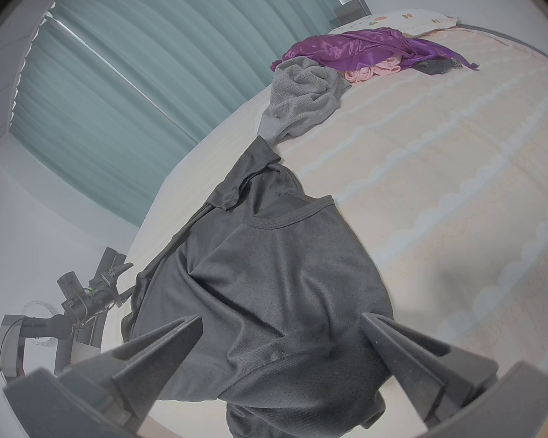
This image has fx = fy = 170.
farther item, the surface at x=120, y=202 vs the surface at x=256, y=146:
The surface at x=120, y=202
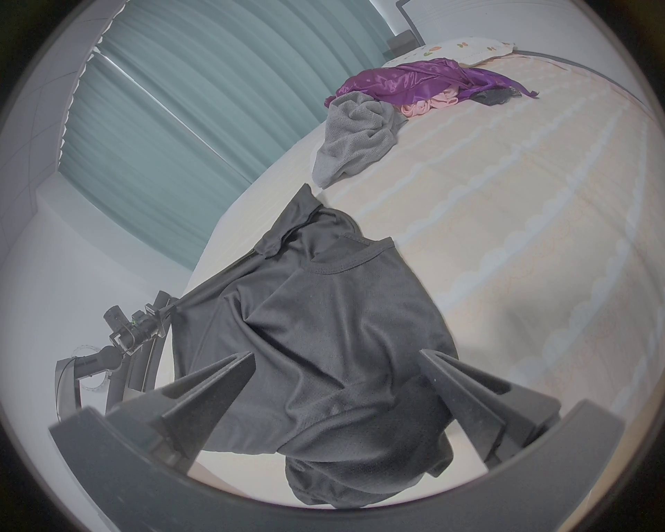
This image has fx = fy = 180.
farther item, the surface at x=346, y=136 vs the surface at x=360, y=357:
The surface at x=346, y=136
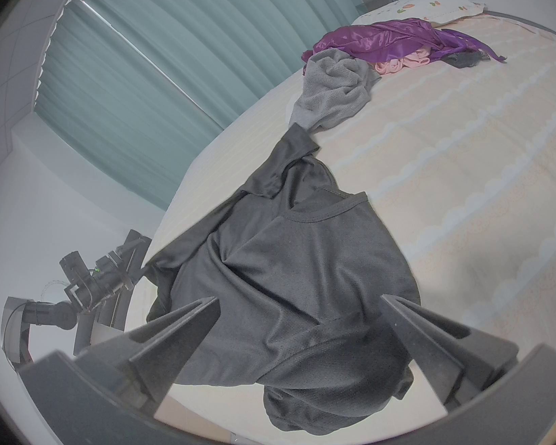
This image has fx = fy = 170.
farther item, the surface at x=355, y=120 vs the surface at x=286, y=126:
The surface at x=286, y=126
